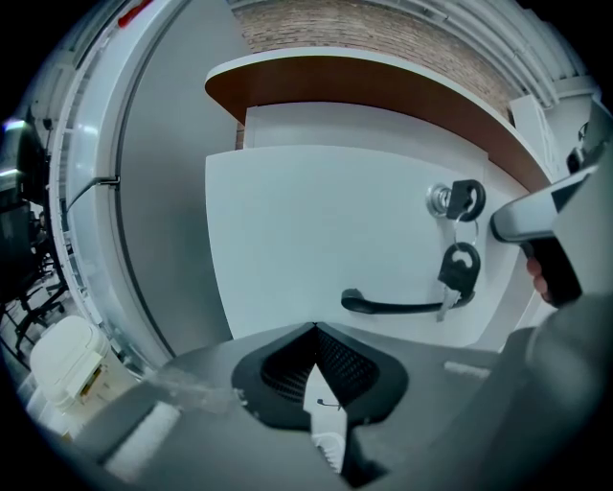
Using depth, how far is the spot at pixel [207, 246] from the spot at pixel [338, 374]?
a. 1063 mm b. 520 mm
b. 520 mm

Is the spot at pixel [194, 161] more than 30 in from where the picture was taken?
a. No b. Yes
a. No

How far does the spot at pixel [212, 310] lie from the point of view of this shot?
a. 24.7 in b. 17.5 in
b. 17.5 in

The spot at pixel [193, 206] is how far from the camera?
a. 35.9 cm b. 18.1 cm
a. 35.9 cm

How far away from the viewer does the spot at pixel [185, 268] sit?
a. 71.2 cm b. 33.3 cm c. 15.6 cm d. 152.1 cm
b. 33.3 cm

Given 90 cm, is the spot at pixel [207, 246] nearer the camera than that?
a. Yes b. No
a. Yes

